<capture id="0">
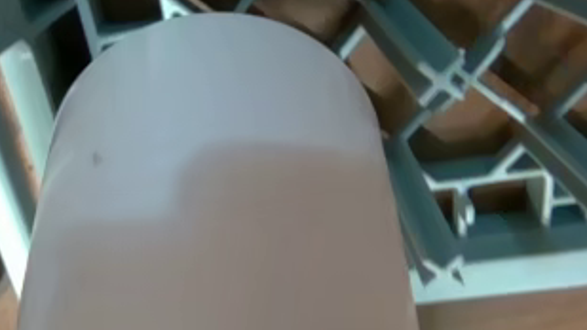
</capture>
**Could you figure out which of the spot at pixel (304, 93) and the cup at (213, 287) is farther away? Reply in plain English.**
Measured from the camera, the farther of the spot at pixel (304, 93) and the cup at (213, 287) is the spot at pixel (304, 93).

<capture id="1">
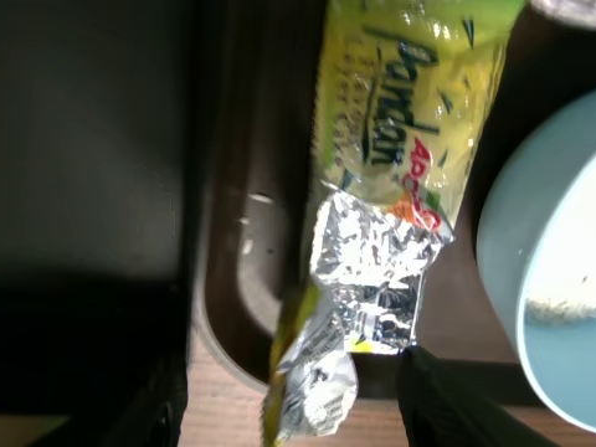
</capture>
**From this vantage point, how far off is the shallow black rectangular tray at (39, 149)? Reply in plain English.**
The photo places the shallow black rectangular tray at (39, 149) at a depth of 12.4 centimetres.

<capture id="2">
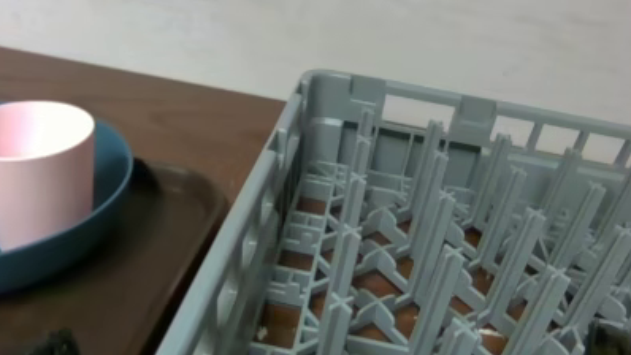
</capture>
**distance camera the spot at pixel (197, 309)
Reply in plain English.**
The depth at the spot at pixel (197, 309) is 18.7 centimetres.

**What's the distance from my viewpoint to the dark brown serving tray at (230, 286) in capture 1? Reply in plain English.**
In camera coordinates, the dark brown serving tray at (230, 286) in capture 1 has a depth of 14.8 centimetres.

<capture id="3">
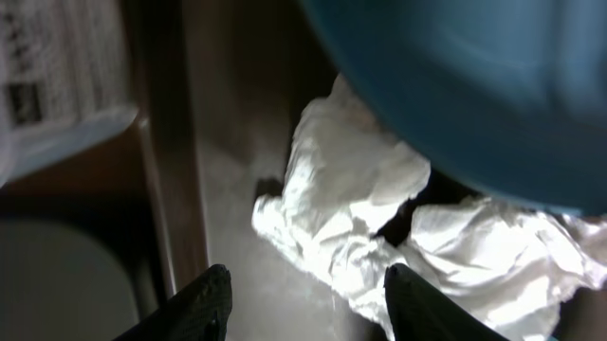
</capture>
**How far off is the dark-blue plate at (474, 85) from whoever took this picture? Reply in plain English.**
The z-distance from the camera to the dark-blue plate at (474, 85) is 11.9 centimetres.

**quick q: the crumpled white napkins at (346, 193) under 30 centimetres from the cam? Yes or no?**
Yes.

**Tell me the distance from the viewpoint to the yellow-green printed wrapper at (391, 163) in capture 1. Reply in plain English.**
The photo places the yellow-green printed wrapper at (391, 163) in capture 1 at a depth of 12.2 centimetres.

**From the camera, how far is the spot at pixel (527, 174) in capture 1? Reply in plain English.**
The depth of the spot at pixel (527, 174) in capture 1 is 12.2 centimetres.

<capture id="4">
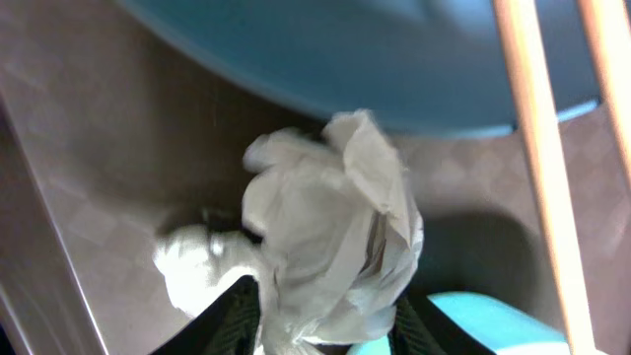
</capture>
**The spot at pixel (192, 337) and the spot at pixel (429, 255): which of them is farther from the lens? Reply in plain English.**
In terms of distance to the camera, between the spot at pixel (192, 337) and the spot at pixel (429, 255) the larger belongs to the spot at pixel (429, 255).

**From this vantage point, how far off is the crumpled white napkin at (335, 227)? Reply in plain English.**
From the viewpoint of this photo, the crumpled white napkin at (335, 227) is 8.1 centimetres away.

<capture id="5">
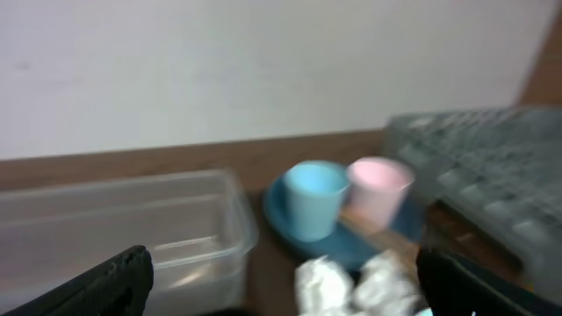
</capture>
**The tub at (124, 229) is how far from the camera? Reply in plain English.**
The camera is separated from the tub at (124, 229) by 33.1 centimetres.

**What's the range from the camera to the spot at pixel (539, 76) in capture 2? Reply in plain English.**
The distance between the camera and the spot at pixel (539, 76) in capture 2 comes out to 55.3 centimetres.

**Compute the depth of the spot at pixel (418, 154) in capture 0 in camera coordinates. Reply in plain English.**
The distance from the camera to the spot at pixel (418, 154) in capture 0 is 25.1 centimetres.

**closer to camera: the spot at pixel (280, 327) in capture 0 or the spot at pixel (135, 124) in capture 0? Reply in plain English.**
Of the two, the spot at pixel (280, 327) in capture 0 and the spot at pixel (135, 124) in capture 0, the one nearest the camera is the spot at pixel (280, 327) in capture 0.

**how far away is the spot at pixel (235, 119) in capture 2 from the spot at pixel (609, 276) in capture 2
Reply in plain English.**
Straight-line distance, the spot at pixel (609, 276) in capture 2 to the spot at pixel (235, 119) in capture 2: 38.2 centimetres.

